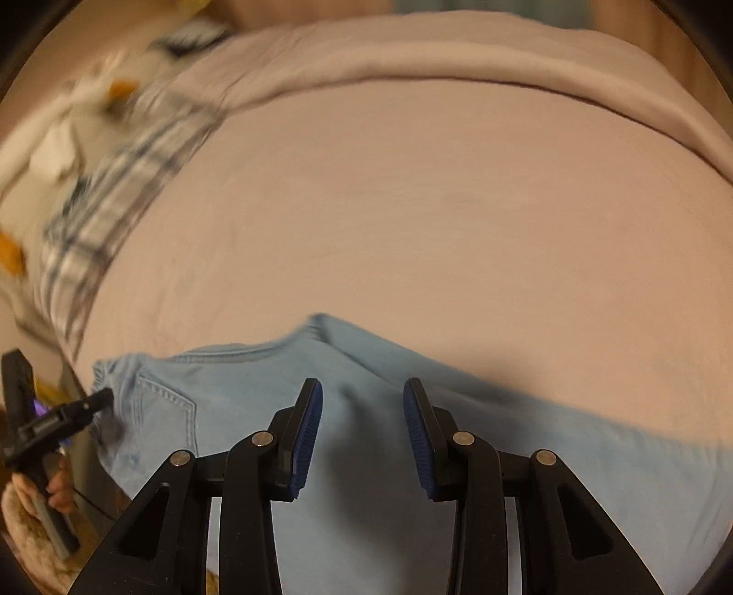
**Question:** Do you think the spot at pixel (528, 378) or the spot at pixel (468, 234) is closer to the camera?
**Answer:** the spot at pixel (528, 378)

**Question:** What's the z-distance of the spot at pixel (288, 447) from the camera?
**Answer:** approx. 0.077 m

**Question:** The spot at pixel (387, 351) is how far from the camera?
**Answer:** approx. 0.192 m

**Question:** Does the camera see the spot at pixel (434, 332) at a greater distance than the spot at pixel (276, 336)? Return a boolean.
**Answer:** false

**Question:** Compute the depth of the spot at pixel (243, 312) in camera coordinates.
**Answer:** approx. 0.253 m

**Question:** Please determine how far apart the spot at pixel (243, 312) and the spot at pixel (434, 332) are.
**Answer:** approx. 0.175 m

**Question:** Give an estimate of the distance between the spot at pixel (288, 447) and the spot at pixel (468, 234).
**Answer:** approx. 0.216 m

